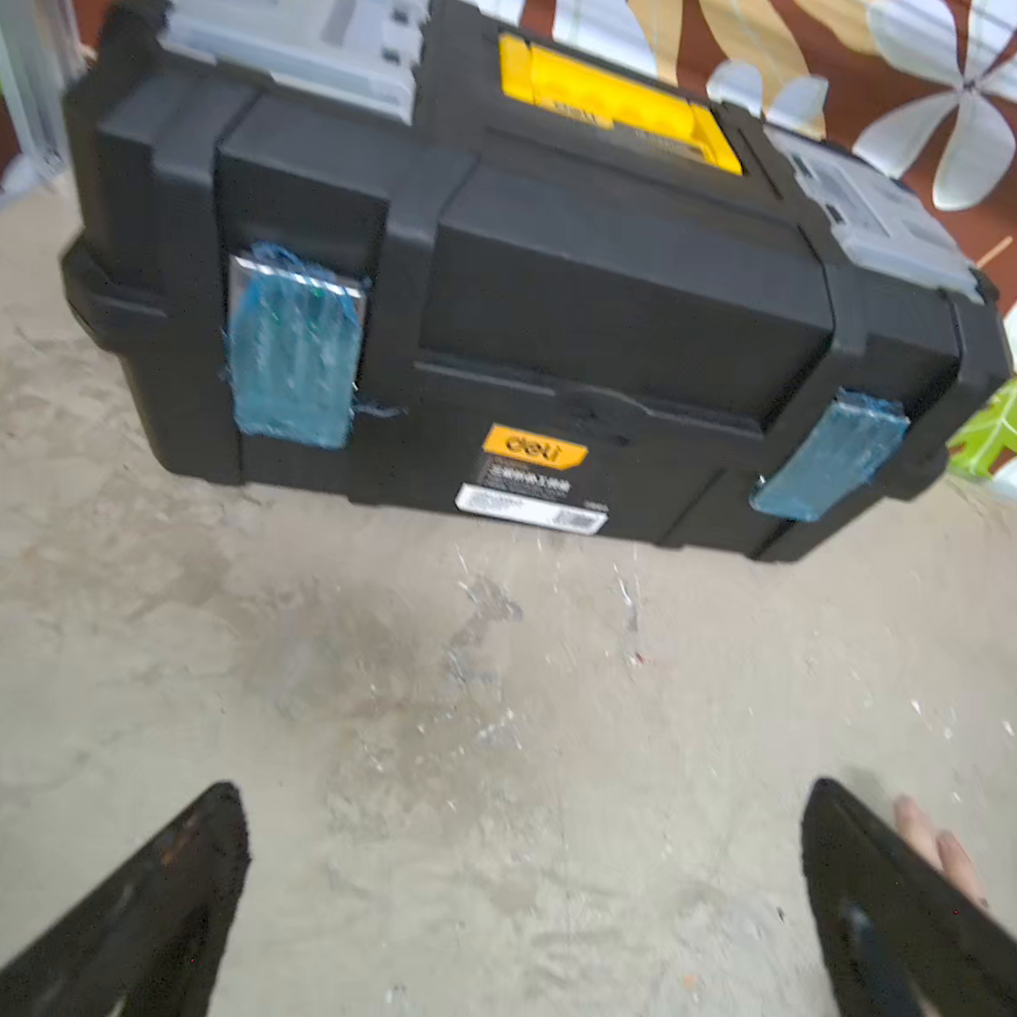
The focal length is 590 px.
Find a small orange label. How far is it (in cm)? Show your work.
Position in the image: (511, 443)
Edge pixels: (486, 437), (582, 460)
Span in pixels = sqrt((582 - 486)**2 + (460 - 437)**2) = 99 px
Real span ~ 5.0 cm
Distance from the camera = focal length * real span / span in pixels = 590 * 5.0 / 99 = 29.8 cm
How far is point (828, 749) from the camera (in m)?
0.327
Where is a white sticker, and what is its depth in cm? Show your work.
Position in the image: (487, 502)
Edge pixels: (457, 495), (601, 526)
Span in pixels = sqrt((601 - 457)**2 + (526 - 495)**2) = 147 px
Real span ~ 8.6 cm
Distance from the camera = focal length * real span / span in pixels = 590 * 8.6 / 147 = 34.5 cm
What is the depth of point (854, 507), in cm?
34.1
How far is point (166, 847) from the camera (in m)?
0.078
